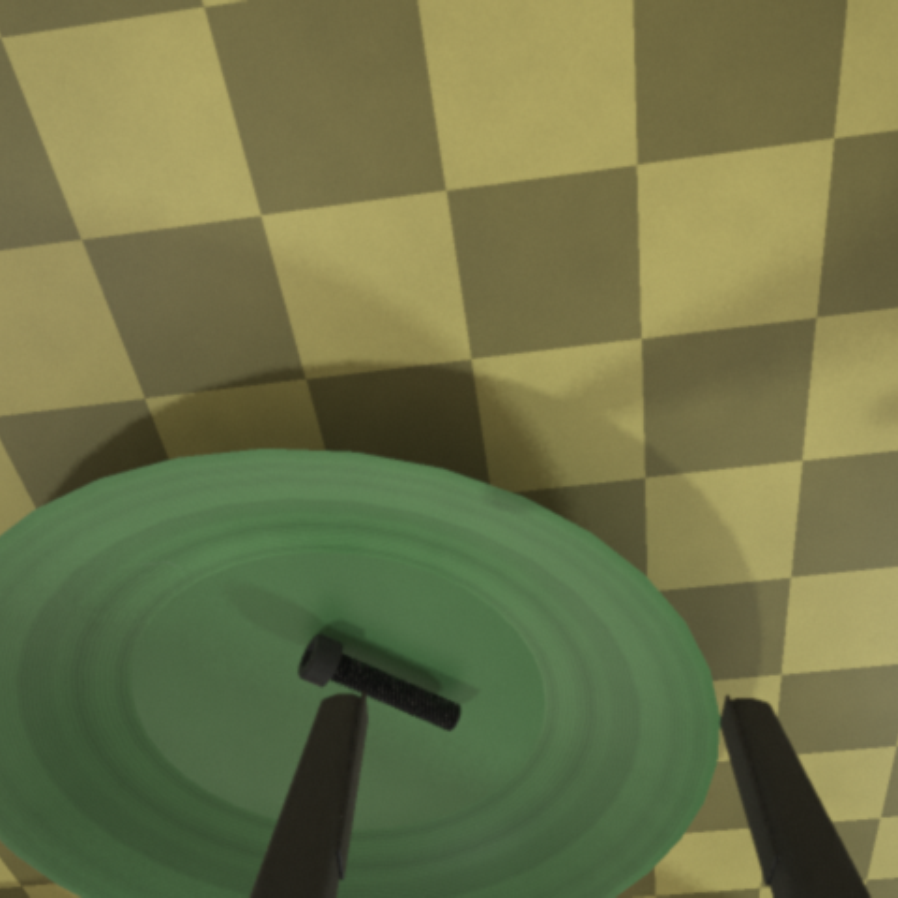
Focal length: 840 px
Operator: Tell me the sideways distance I'd have to cover to line up with the plate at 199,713. I need it in mm. A rough figure will do.
Robot: left: 91 millimetres
Operator: Should the end effector go left or right so it's aligned with the bolt?
Robot: left
Operator: I want to know the distance between the gripper fingertips and the spot at 135,500. I need it in mm. A rough figure will do.
Robot: approx. 95 millimetres
Operator: Measured only along the gripper's pointing direction, how far away from the fingertips is the plate, in mm? A rough figure will do.
Robot: approx. 63 millimetres
Operator: What is the Euclidean distance from the gripper fingertips to the spot at 275,418, in mm? A rough figure will do.
Robot: approx. 89 millimetres
